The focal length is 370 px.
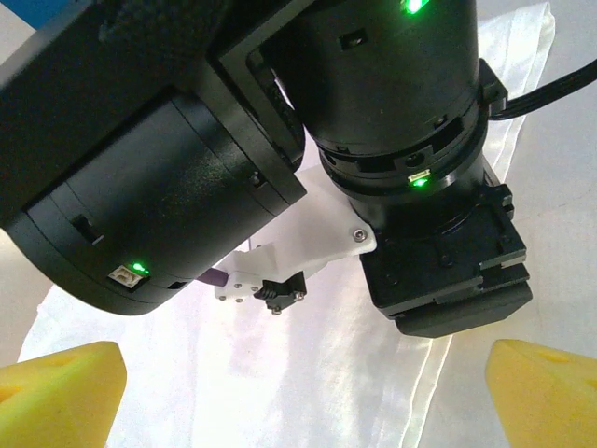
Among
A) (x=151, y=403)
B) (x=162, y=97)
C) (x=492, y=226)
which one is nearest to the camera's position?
(x=162, y=97)

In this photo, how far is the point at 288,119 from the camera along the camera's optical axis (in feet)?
0.32

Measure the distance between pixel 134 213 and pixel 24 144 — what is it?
0.03m

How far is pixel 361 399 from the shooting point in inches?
9.26

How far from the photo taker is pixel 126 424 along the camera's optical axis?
0.35 meters

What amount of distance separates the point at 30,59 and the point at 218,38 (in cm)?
3.4

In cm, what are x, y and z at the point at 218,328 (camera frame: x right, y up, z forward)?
(-7.4, -9.6, 33.6)

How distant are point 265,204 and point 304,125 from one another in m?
0.03

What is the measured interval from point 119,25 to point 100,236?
4.5 cm

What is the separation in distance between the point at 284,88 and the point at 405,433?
0.675 ft

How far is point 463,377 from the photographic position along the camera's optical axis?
0.687 ft

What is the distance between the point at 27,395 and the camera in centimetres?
6.7

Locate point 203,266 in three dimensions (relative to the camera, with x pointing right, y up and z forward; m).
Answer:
(-0.026, -0.012, 0.100)

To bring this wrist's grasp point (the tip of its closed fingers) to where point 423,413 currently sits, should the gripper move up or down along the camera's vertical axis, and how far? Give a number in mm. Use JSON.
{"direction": "down", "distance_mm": 76}

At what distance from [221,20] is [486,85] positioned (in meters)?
0.09

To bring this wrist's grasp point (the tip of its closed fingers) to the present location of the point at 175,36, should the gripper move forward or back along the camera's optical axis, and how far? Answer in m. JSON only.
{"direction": "back", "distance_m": 0.026}

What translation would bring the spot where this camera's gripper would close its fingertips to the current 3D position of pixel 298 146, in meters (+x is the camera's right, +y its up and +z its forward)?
(-0.002, 0.055, 0.004)

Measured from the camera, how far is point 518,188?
243 mm

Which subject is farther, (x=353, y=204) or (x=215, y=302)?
(x=215, y=302)

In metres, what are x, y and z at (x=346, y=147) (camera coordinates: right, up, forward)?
(0.014, 0.023, 0.110)

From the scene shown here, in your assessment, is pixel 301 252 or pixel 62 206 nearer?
pixel 62 206

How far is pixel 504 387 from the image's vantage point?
0.286ft

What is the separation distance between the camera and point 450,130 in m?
0.11

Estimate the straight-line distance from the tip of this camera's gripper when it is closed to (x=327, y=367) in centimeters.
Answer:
17.9

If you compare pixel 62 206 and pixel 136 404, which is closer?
pixel 62 206

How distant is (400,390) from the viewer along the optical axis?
0.23m

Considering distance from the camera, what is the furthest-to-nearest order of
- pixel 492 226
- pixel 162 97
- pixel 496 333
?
1. pixel 496 333
2. pixel 492 226
3. pixel 162 97
